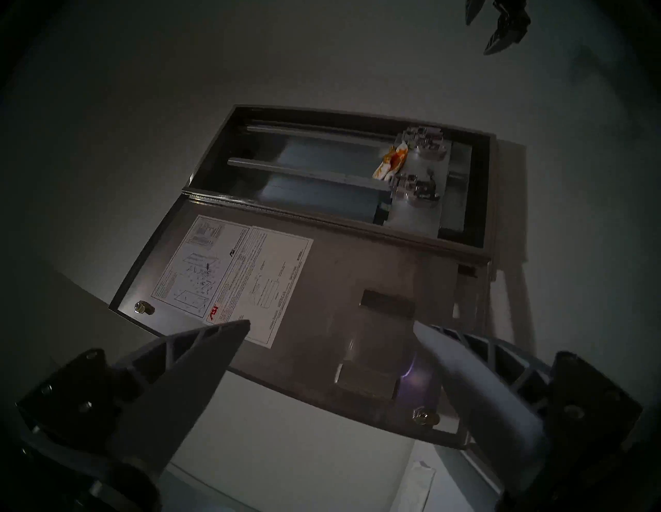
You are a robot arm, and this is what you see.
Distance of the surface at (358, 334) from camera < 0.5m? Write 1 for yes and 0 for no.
1
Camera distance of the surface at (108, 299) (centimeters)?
55.1cm
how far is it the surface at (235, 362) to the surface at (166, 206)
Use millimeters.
489mm
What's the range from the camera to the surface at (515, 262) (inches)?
17.7in
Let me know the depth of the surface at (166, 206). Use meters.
0.633m
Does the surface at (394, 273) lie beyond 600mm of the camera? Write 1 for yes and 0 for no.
0
